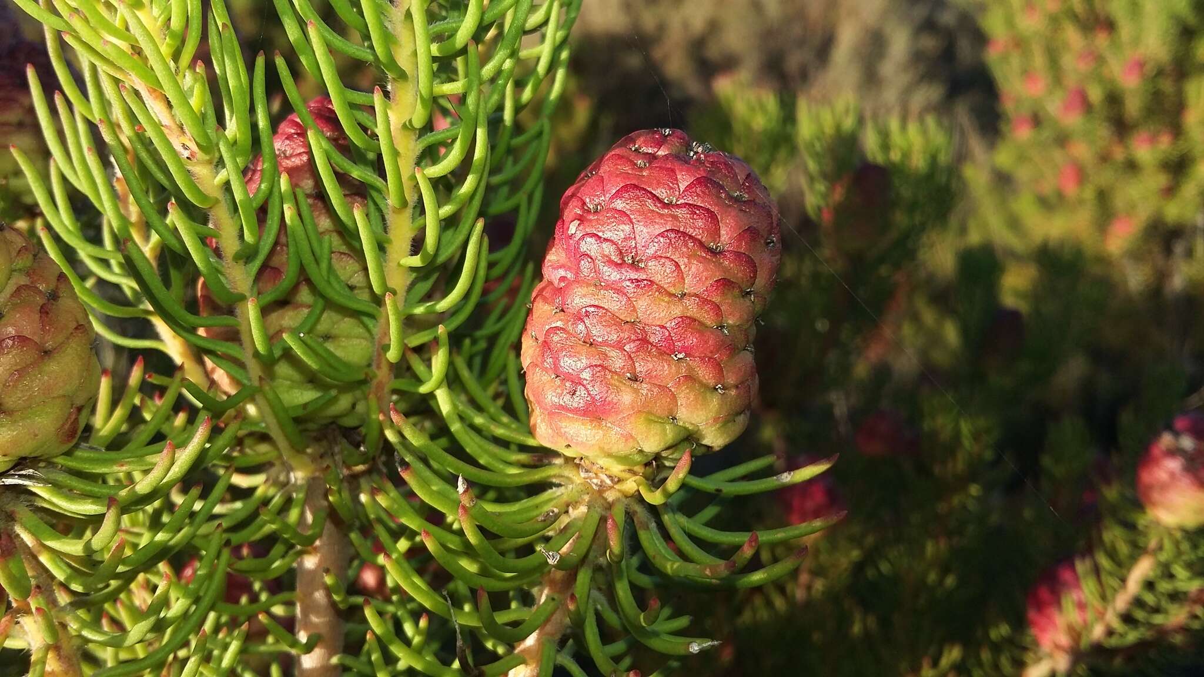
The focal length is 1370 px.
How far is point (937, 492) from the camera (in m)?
0.481
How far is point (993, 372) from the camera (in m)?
0.537
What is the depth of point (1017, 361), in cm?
54.3
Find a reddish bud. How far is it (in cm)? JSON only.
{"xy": [1056, 609], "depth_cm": 41.8}
